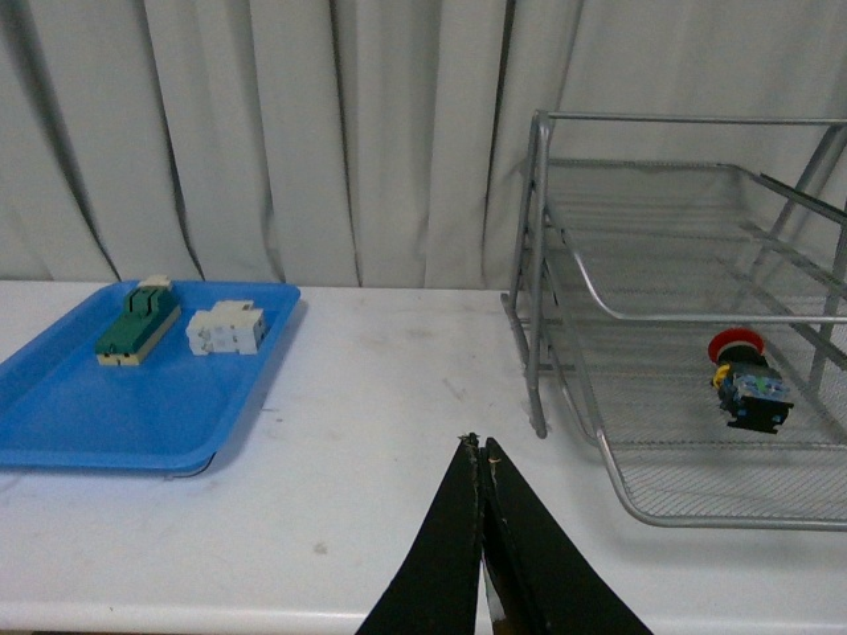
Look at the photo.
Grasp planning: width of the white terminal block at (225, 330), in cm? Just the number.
8.3
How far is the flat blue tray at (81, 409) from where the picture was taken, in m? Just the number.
0.509
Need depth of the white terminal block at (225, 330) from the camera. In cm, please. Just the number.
58.0
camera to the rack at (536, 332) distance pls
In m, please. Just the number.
0.497
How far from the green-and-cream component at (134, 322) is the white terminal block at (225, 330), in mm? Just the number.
116
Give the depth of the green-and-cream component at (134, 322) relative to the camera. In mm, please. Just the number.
601
